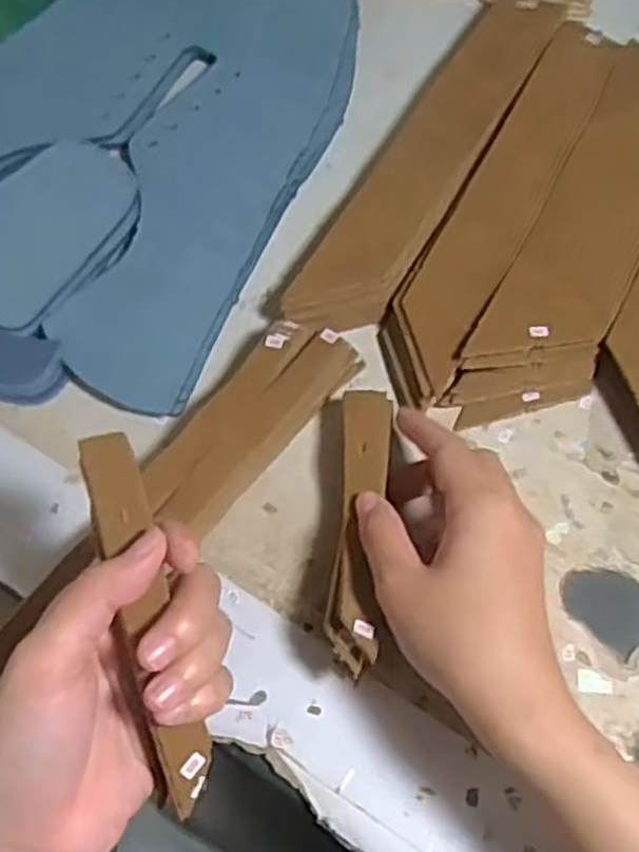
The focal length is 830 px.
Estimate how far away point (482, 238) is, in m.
0.42
